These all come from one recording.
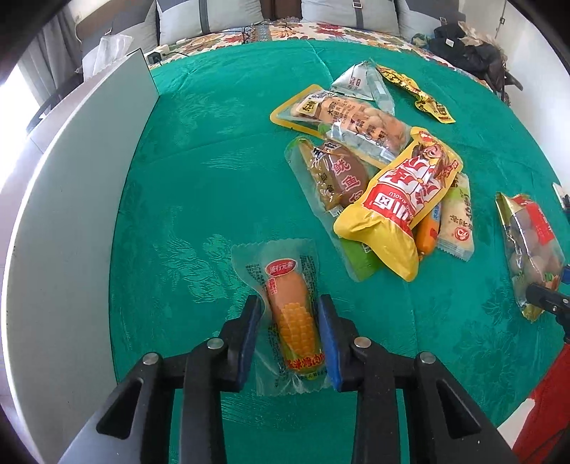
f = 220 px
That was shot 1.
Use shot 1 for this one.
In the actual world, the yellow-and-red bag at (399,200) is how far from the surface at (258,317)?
4.2 inches.

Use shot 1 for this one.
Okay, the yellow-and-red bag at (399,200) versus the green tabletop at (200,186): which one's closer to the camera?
The yellow-and-red bag.

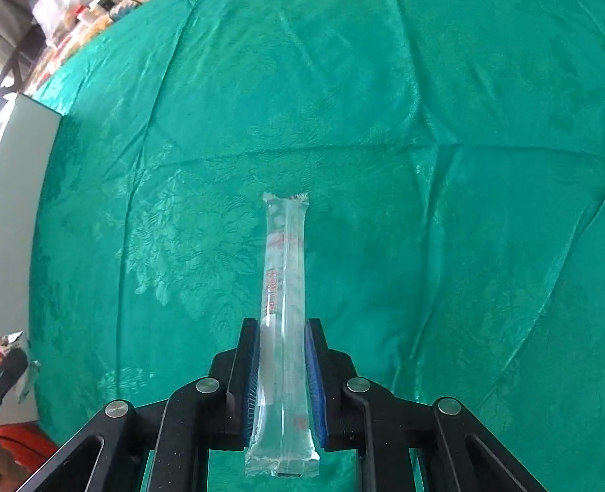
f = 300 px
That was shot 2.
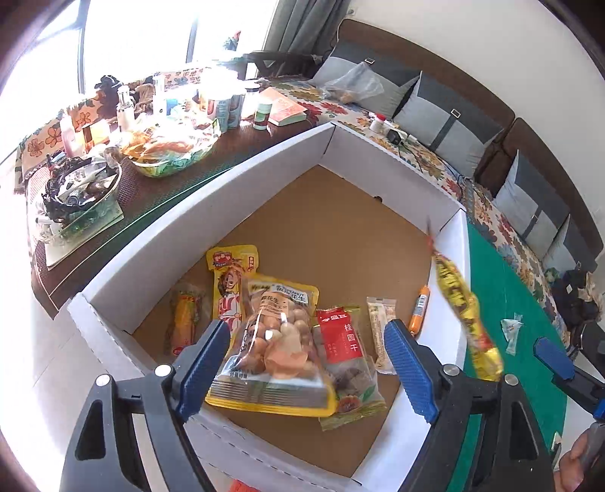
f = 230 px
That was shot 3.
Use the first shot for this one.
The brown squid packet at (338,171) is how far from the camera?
5.7 inches.

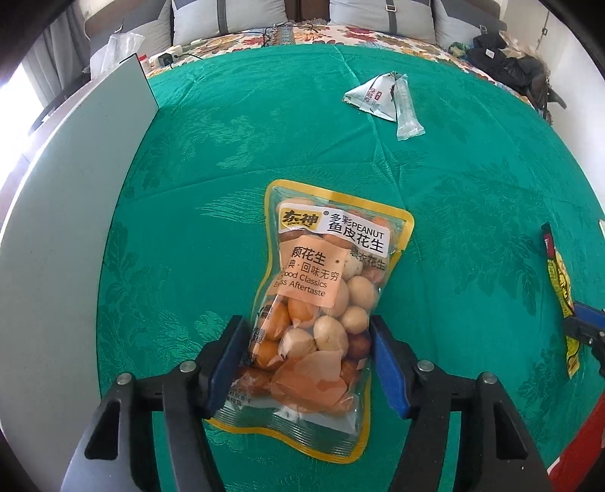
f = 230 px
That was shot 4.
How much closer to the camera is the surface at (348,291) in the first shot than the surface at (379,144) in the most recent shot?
1.7 inches.

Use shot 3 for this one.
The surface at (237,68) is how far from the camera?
36.8 inches.

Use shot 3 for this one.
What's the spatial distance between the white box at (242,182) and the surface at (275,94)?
28.1 inches.

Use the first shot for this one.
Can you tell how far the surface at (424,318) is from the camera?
5.0 inches.

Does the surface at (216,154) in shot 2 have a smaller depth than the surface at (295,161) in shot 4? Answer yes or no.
No.

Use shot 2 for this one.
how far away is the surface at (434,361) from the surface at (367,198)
4.1 inches.

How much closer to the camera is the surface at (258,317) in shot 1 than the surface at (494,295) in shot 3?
12.5 inches.

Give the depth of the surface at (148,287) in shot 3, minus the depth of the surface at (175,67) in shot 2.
-3.0 inches.

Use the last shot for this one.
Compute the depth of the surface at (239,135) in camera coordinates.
7.3 inches.

